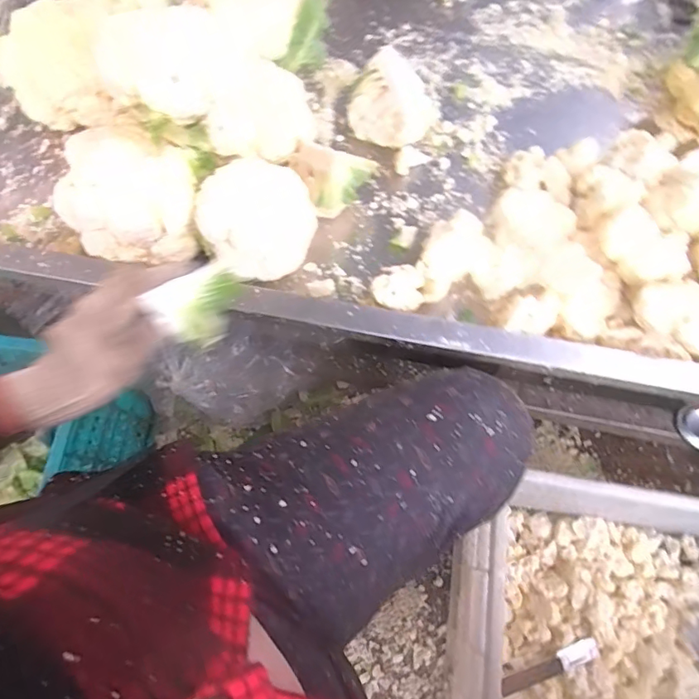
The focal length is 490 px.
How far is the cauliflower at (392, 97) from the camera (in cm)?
67.4
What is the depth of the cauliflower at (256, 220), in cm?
54.4
